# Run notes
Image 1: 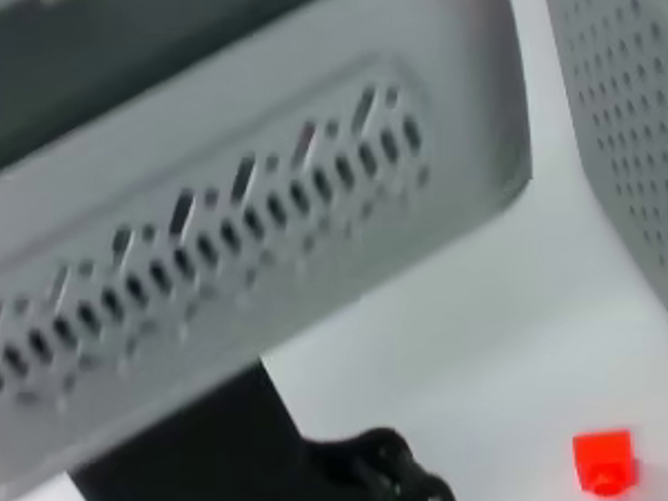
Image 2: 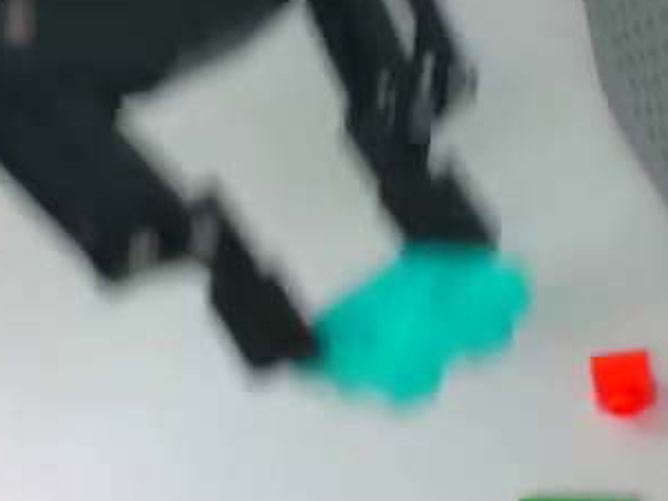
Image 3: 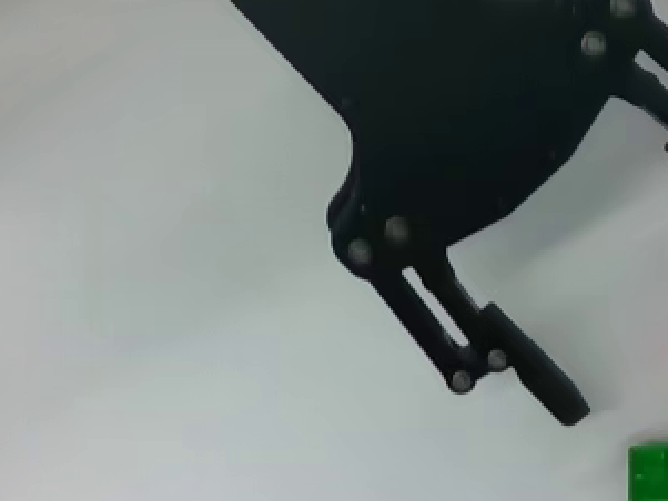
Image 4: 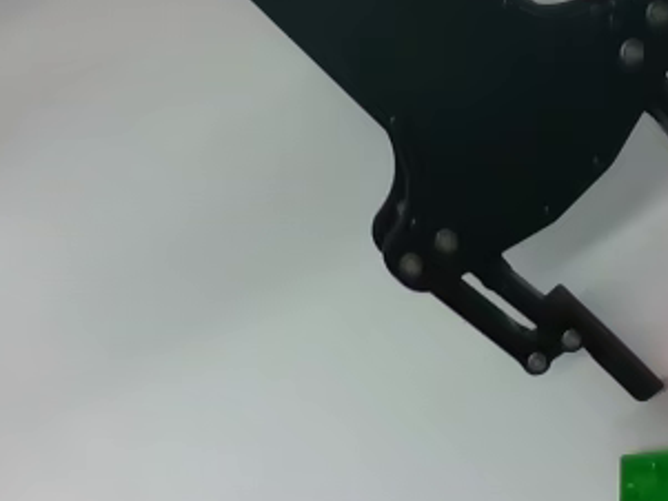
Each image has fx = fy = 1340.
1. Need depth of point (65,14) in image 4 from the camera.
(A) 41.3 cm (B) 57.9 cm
(B)
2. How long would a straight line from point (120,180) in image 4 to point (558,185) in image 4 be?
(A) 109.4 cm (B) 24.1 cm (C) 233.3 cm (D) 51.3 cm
(B)
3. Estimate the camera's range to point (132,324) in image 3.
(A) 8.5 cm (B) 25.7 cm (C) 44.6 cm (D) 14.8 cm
(C)
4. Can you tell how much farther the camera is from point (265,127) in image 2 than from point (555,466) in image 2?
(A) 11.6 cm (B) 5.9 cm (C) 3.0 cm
(A)
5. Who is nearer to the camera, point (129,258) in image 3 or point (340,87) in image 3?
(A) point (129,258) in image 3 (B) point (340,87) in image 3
(B)
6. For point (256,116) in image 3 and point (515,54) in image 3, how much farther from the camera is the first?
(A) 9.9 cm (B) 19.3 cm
(B)
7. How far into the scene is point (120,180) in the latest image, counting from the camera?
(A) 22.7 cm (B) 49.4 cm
(B)
